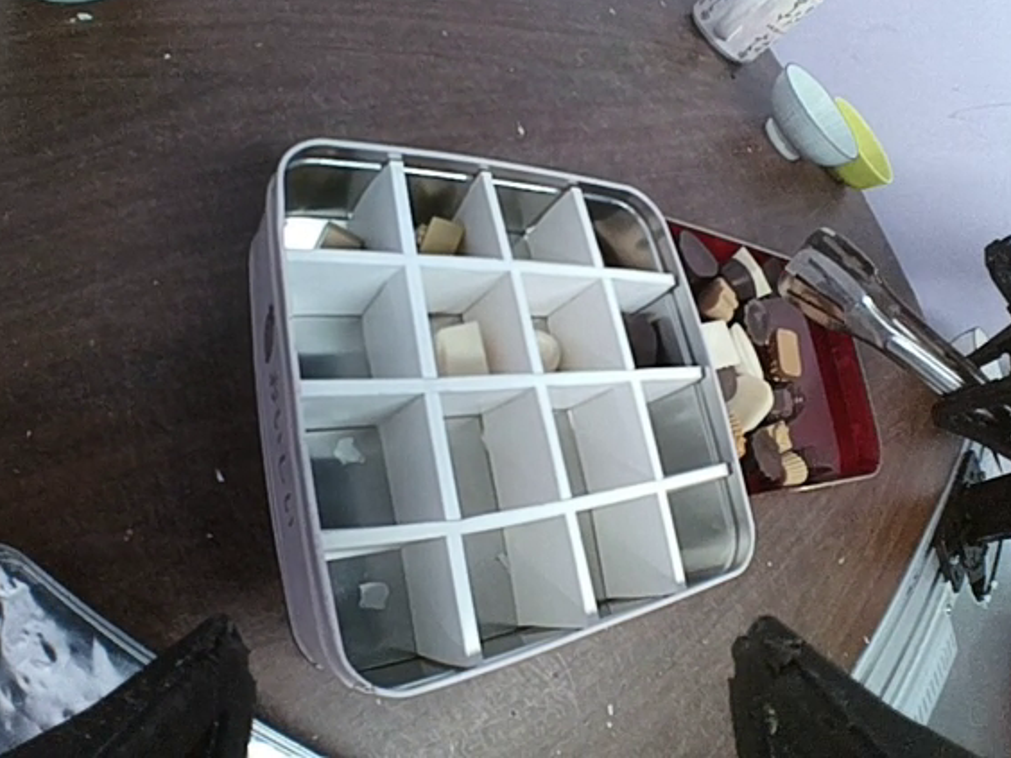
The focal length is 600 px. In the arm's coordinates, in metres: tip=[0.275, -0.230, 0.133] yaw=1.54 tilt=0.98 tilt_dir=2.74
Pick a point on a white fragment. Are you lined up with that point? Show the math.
White fragment: pixel (373, 592)
Spot straight below the gripper: (325, 633)
Gap right in the picture ~ 0.017 m
Gap up in the picture ~ 0.016 m
Picture right, in the arm's axes = (cos(yaw), sin(yaw)) = (cos(1.54), sin(1.54)) = (0.031, 1.000)
Picture up, in the arm's axes = (-sin(yaw), cos(yaw)) = (-1.000, 0.031)
Move = gap right * picture right + gap up * picture up = 0.017 * (0.031, 1.000) + 0.016 * (-1.000, 0.031) = (-0.015, 0.017) m
Goal = tip + move = (0.275, -0.230) + (-0.015, 0.017) = (0.260, -0.213) m
Length of the move = sqrt((-0.015)**2 + 0.017**2) = 0.023 m
Lined up (within 0.02 m)? 0.023 >= 0.02, so no
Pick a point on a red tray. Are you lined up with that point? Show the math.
Red tray: pixel (836, 425)
Spot straight below the gripper: (325, 633)
Gap right in the picture ~ 0.357 m
Gap up in the picture ~ 0.130 m
Picture right, in the arm's axes = (cos(yaw), sin(yaw)) = (cos(1.54), sin(1.54)) = (0.031, 1.000)
Picture up, in the arm's axes = (-sin(yaw), cos(yaw)) = (-1.000, 0.031)
Move = gap right * picture right + gap up * picture up = 0.357 * (0.031, 1.000) + 0.130 * (-1.000, 0.031) = (-0.119, 0.361) m
Goal = tip + move = (0.275, -0.230) + (-0.119, 0.361) = (0.156, 0.131) m
Length of the move = sqrt((-0.119)**2 + 0.361**2) = 0.380 m
Lined up (within 0.02 m)? 0.380 >= 0.02, so no
